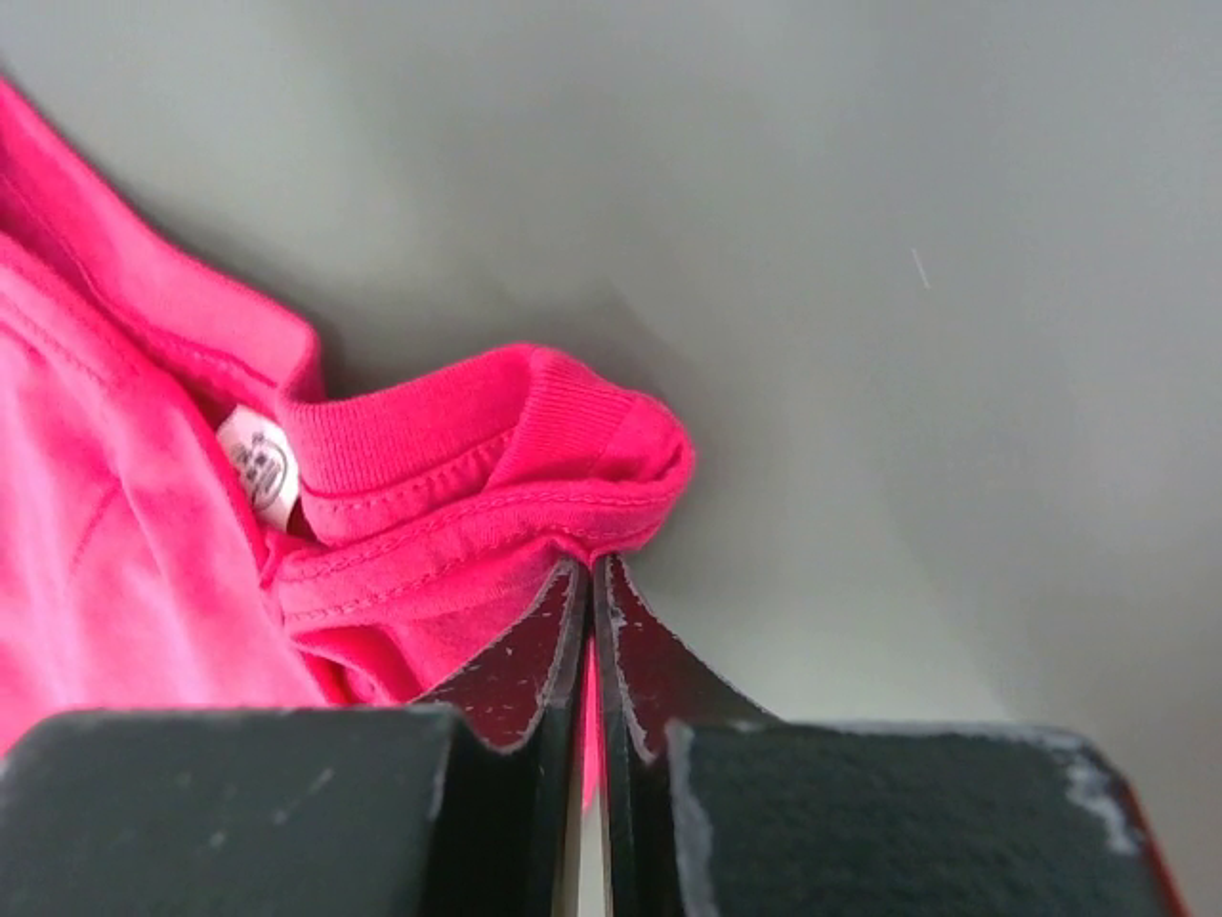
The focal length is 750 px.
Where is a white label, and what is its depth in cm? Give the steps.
Pixel: (260, 457)
Endpoints: (236, 408), (289, 514)
Apparent span = √((289 - 236)² + (514 - 408)²) = 119 px
Actual span ≈ 2.6 cm
Depth = focal length · actual span / apparent span = 750 · 2.6 / 119 = 16.4 cm
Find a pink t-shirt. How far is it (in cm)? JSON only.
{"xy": [149, 593], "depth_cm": 17.0}
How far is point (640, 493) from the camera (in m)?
0.133
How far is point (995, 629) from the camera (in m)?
0.135
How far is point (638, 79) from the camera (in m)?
0.130
